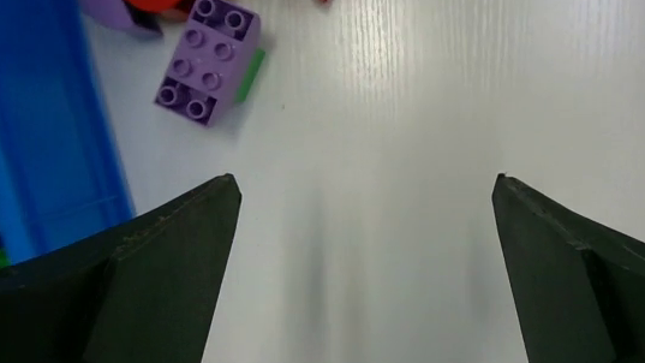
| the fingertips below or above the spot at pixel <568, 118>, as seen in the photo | below |
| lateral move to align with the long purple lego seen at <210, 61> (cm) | left: 8 |
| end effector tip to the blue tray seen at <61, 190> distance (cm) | 17 |
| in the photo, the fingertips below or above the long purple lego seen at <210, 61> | below |
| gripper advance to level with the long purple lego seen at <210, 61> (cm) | 10 |
